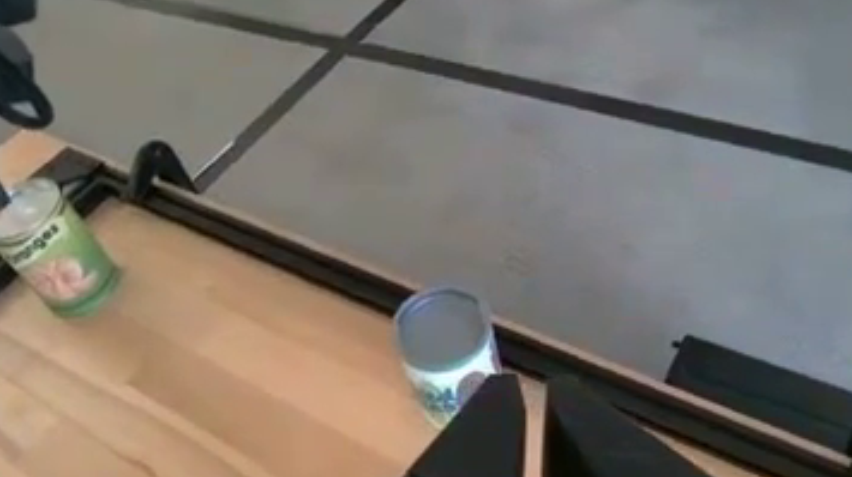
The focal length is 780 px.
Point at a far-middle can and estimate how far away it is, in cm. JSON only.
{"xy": [445, 346], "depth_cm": 49.0}
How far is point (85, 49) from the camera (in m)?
2.710
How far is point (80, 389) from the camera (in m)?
0.615
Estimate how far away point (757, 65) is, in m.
2.079
